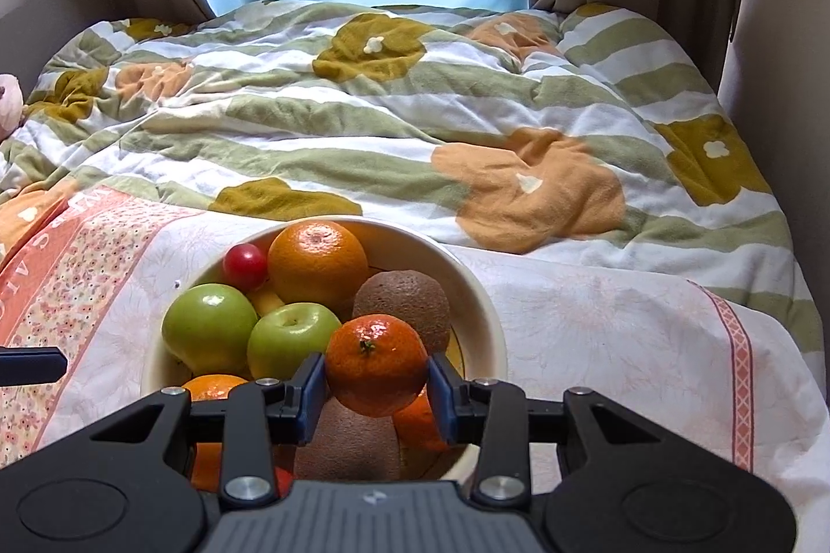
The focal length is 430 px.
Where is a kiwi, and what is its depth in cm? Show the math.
Position in the image: (413, 297)
Endpoints: (364, 283), (450, 324)
Apparent size = sqrt((450 - 364)^2 + (324 - 283)^2) = 95 px
Physical size ≈ 5.1 cm
Distance from the camera = focal length * physical size / apparent size = 430 * 5.1 / 95 = 23.1 cm
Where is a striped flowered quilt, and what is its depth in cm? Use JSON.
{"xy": [574, 138], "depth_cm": 61.3}
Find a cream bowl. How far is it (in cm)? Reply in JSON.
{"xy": [394, 248], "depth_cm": 26.8}
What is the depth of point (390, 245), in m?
0.268
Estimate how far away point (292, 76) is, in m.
0.853
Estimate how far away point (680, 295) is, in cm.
24.8
